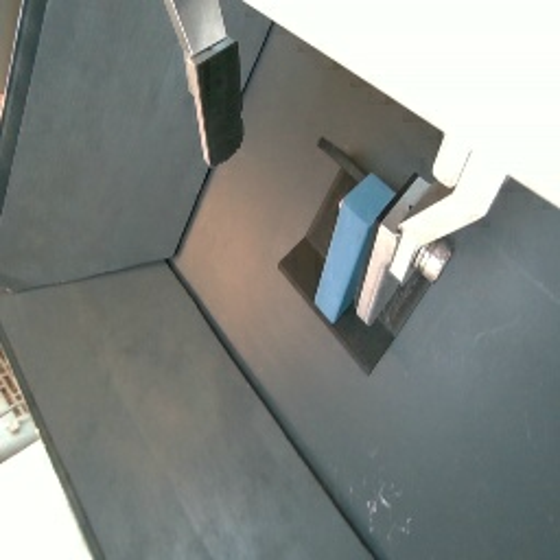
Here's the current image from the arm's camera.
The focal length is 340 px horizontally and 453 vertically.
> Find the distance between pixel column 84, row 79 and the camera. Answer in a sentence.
The depth is 37.0 centimetres.
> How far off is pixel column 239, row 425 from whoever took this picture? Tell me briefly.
Around 39.0 centimetres.
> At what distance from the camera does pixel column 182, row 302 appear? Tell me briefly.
Somewhere near 44.8 centimetres.
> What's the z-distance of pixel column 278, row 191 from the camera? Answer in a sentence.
I'd say 38.4 centimetres.
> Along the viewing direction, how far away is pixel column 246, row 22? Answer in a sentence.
Pixel column 246, row 22 sits about 36.9 centimetres away.
